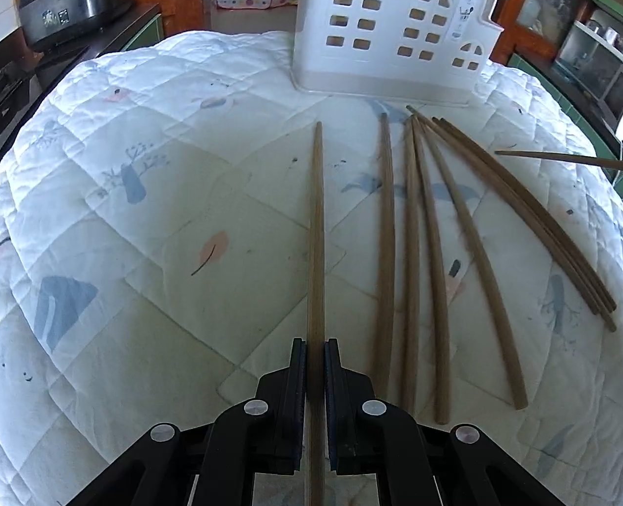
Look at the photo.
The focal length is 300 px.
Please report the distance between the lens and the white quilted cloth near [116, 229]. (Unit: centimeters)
15.3 cm
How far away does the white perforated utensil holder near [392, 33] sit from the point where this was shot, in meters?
0.194 m
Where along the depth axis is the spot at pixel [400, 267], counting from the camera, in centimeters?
16.0 cm
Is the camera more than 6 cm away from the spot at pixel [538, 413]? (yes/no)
yes
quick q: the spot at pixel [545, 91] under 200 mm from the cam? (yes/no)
no
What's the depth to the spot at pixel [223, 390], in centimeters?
11.8 cm
